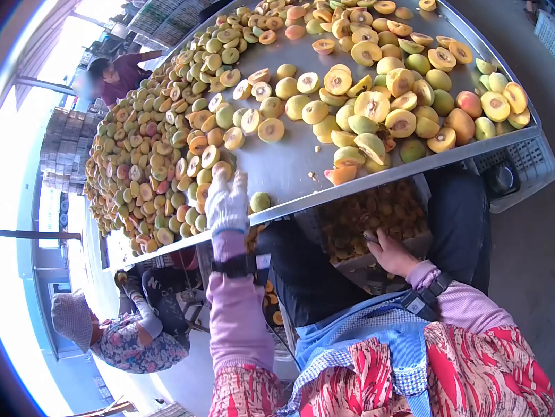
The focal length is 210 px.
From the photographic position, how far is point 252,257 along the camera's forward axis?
34.6cm

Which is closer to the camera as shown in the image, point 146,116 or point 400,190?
point 400,190

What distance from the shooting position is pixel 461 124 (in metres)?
0.254

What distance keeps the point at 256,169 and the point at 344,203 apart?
0.283 m

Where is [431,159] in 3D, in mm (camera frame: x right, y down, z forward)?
(248, -83, 274)

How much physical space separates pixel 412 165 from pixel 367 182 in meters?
0.085

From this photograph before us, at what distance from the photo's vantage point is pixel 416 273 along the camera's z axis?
0.287 m

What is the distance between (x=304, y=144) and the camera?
0.461 metres

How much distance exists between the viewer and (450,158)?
0.260 m

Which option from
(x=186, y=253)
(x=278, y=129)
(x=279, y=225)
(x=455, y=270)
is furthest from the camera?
(x=186, y=253)

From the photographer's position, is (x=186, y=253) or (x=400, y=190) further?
(x=186, y=253)

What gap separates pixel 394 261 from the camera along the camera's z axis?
33.1 centimetres

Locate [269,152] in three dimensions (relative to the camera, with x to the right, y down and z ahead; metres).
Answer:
(-0.021, -0.136, 0.506)

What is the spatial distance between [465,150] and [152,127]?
98.6 cm

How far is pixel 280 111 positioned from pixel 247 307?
435 millimetres

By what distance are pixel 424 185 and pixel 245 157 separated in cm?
46.0

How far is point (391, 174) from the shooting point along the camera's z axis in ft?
1.026

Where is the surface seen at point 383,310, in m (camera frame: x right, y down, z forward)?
(0.177, 0.175, 0.301)

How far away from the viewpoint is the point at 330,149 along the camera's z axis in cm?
42.6

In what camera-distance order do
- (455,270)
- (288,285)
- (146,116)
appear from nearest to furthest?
1. (455,270)
2. (288,285)
3. (146,116)

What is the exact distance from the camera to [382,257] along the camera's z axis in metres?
0.357

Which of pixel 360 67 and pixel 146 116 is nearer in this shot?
pixel 360 67

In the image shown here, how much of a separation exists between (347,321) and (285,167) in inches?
13.59
